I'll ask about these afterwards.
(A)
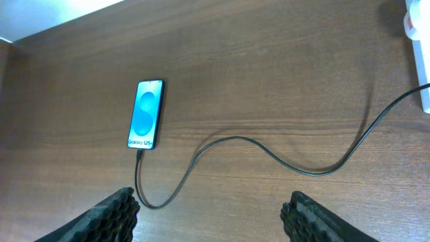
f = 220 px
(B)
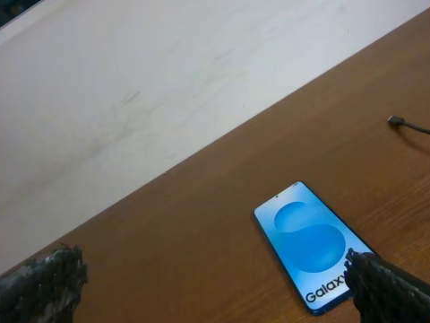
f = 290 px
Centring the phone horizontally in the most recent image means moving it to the left.
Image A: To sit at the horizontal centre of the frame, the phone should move right.
